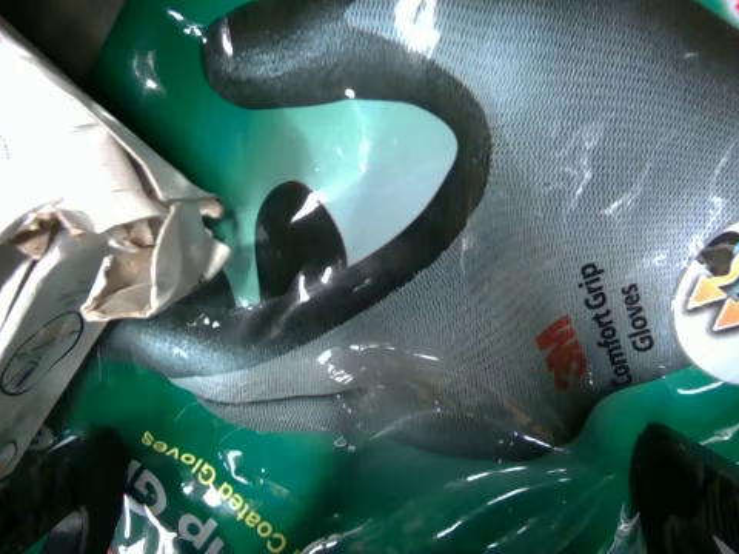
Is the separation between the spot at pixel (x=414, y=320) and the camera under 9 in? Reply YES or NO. YES
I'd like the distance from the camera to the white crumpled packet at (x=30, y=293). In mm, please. It's about 75 mm away.
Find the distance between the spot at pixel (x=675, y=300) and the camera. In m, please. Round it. Somewhere near 0.09 m.
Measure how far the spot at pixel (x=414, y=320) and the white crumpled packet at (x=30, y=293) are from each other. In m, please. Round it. I get 0.06 m.
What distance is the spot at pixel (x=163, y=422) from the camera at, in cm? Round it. The spot at pixel (x=163, y=422) sits about 10 cm away.
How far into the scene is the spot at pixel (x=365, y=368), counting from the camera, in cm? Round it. That's 10 cm.
